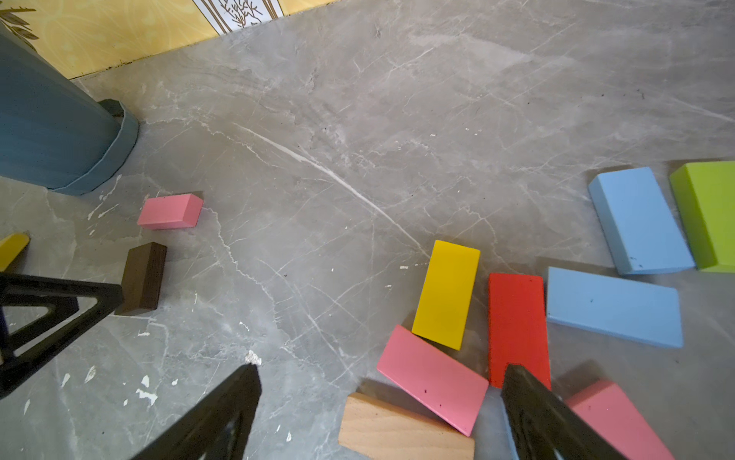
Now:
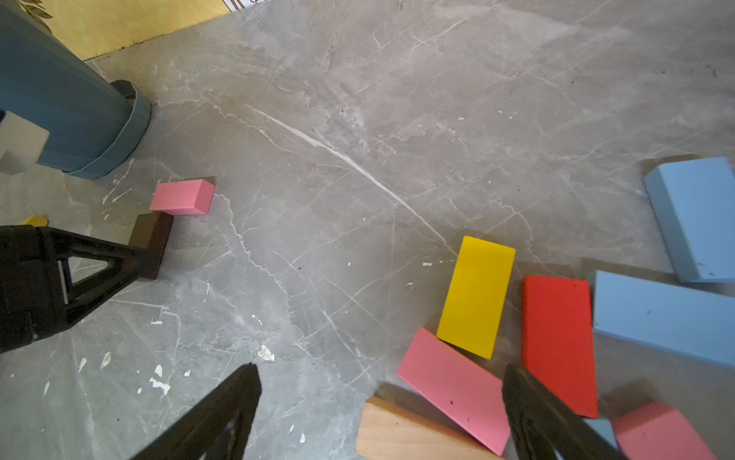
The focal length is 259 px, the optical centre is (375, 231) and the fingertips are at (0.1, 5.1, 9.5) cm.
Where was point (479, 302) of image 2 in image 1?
[449, 299]
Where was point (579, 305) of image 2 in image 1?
[535, 298]
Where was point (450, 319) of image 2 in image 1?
[424, 316]
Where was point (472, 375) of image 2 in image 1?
[443, 366]
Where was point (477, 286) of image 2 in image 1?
[447, 284]
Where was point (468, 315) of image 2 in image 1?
[439, 312]
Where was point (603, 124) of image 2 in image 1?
[554, 140]
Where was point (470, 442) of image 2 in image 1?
[443, 426]
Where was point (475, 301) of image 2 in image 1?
[445, 298]
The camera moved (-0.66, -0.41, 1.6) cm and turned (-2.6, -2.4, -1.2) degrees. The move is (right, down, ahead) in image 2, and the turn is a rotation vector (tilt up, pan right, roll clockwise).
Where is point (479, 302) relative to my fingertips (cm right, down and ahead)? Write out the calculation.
Match in image 1: (449, 299)
Lens distortion: small
Corrected for the turn = (449, 299) rotated by (2.6, 2.4, 1.2) degrees = (459, 289)
Shift in x = 459 - 479 = -20 px
Pixels from centre = 459 - 375 = 84 px
Depth = (focal length * move right - pixels from centre * move ahead) / shift = (259 * (-0.66) - 84 * 1.6) / (-20) = (-170.94 - 134.4) / (-20) = -305.34 / (-20) = 15.3 cm
Right of the camera ~ 6.1 cm
Down from the camera ~ 3.9 cm
Offset = (right, down, depth) - fingertips = (6.1, 3.9, 15.3) - (0.1, 5.1, 9.5) = (6.0, -1.2, 5.8) cm
If I closed now, would that point be between the fingertips? no
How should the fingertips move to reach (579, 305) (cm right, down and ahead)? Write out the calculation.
Match in image 1: (535, 298)
Lens distortion: small
Corrected for the turn = (535, 298) rotated by (2.6, 2.4, 1.2) degrees = (547, 291)
Shift in x = 547 - 579 = -32 px
Pixels from centre = 547 - 375 = 172 px
Depth = (focal length * move right - pixels from centre * move ahead) / shift = (259 * (-0.66) - 172 * 1.6) / (-32) = (-170.94 - 275.2) / (-32) = -446.14 / (-32) = 13.9 cm
Right of the camera ~ 10.9 cm
Down from the camera ~ 3.7 cm
Offset = (right, down, depth) - fingertips = (10.9, 3.7, 13.9) - (0.1, 5.1, 9.5) = (10.8, -1.4, 4.4) cm
If I closed now, would that point be between the fingertips? no
